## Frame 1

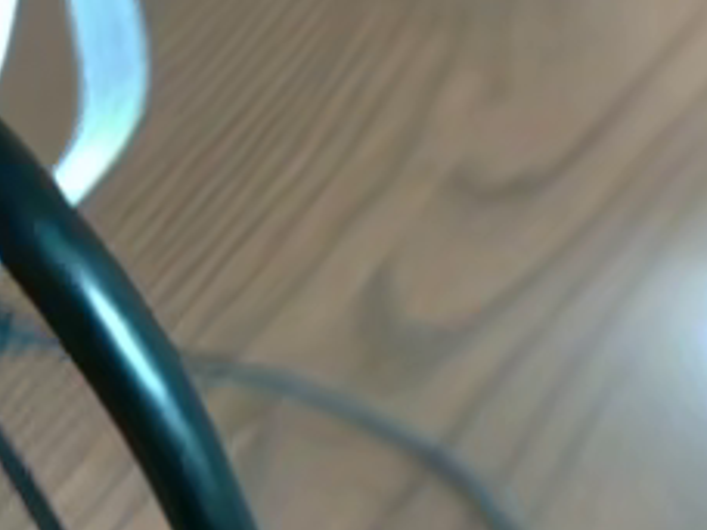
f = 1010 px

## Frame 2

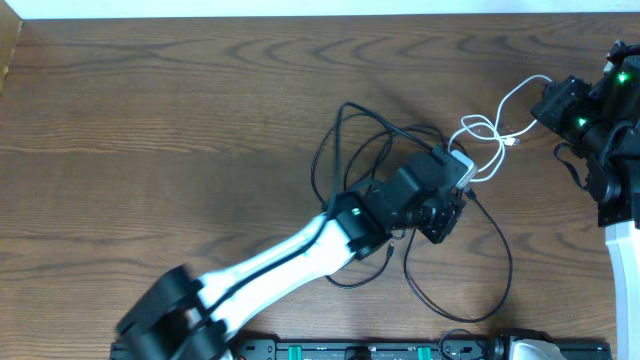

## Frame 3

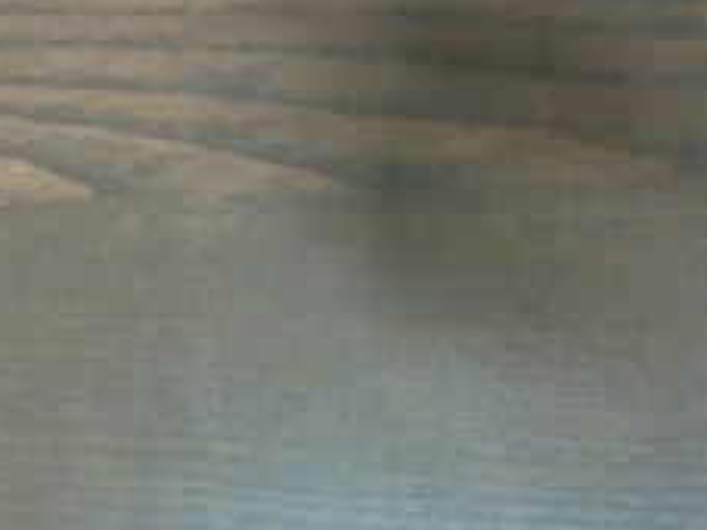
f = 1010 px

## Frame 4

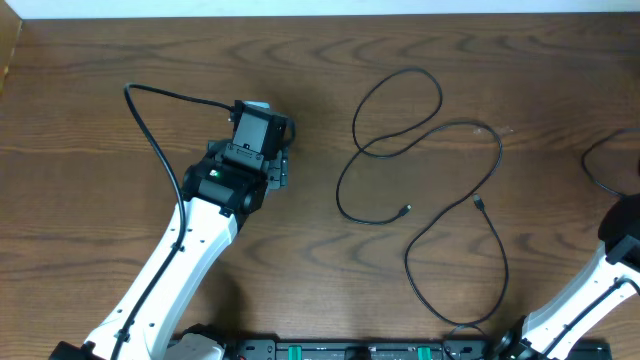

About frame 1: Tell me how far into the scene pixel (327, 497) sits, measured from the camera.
roughly 302mm
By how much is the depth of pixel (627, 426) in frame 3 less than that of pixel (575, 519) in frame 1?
81mm
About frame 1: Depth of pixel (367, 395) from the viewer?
roughly 323mm
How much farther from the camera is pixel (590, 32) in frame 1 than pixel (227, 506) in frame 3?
183mm
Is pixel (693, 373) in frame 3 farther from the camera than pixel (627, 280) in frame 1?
no
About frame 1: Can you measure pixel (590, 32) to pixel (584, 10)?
roughly 12mm
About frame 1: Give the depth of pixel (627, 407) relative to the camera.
roughly 370mm
